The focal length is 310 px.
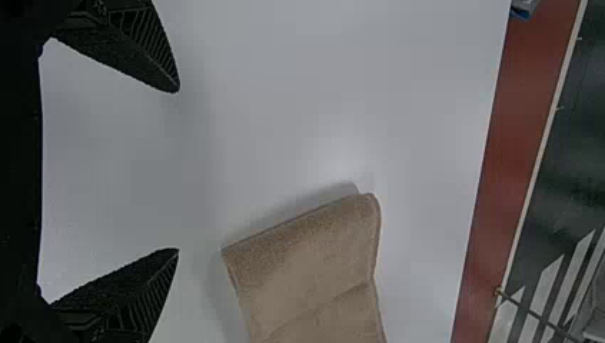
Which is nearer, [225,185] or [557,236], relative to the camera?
[225,185]

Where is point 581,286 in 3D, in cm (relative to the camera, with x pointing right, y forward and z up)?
(446.1, 493.3, -184.5)

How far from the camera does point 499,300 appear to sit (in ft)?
10.600

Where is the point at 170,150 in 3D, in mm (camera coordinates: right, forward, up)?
(-102, 240, 16)

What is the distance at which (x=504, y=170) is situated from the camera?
7.614 feet

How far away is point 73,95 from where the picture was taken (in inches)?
7.76

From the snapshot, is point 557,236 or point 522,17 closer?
point 522,17

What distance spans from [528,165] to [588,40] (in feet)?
3.330

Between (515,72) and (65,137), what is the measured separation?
2.414m

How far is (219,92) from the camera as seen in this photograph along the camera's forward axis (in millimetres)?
245

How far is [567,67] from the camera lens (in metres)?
2.306

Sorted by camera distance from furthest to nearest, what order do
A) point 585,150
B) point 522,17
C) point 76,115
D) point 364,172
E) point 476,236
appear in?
point 585,150, point 476,236, point 522,17, point 364,172, point 76,115

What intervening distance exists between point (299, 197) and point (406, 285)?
288 millimetres

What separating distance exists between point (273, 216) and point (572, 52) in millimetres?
2965

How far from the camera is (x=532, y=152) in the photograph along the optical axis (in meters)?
2.477

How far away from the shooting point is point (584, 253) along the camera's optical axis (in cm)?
441.1

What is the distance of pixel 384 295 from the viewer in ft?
1.545

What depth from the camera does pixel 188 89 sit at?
23.2 centimetres

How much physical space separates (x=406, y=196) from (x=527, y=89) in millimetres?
2281

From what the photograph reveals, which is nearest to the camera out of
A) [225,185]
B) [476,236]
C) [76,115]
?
[76,115]

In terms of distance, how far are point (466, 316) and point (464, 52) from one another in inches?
126.71

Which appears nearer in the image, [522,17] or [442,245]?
[442,245]

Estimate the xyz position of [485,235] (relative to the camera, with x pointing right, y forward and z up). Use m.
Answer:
(1.496, 2.520, -0.521)
